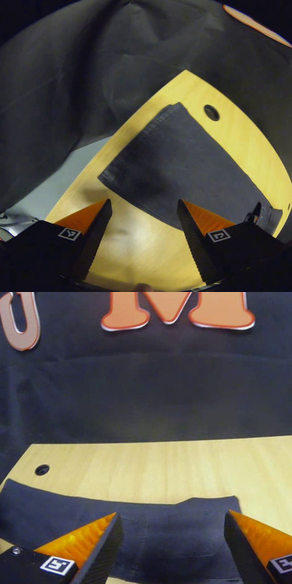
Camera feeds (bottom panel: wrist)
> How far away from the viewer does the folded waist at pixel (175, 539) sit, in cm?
32.7 centimetres.
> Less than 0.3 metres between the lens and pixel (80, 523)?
Nope.
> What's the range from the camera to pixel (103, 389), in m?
0.561 metres.
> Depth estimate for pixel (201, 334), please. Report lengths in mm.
400 millimetres.
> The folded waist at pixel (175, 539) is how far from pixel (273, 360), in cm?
52.4 centimetres.
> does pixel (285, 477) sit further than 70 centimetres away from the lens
Nope.
